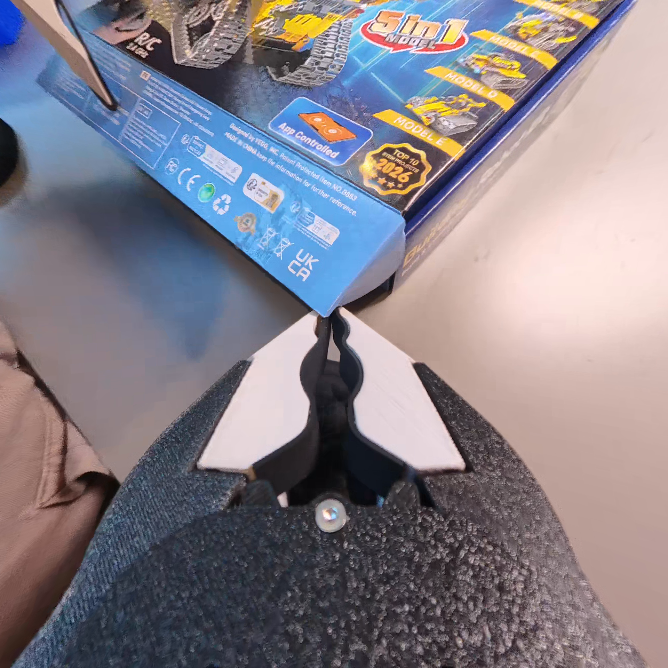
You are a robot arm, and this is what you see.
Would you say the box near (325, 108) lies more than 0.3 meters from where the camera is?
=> No.
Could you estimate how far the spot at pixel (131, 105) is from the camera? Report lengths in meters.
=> Around 0.183 meters.
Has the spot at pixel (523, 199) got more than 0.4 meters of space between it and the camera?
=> No.
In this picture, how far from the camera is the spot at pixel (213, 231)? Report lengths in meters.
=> Around 0.223 meters.
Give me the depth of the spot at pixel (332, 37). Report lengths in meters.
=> Around 0.164 meters.
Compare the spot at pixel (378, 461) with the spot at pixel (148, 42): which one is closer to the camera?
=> The spot at pixel (378, 461).
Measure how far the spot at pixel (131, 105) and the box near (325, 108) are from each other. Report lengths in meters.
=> Around 0.136 meters.
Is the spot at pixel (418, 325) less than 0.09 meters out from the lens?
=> No.
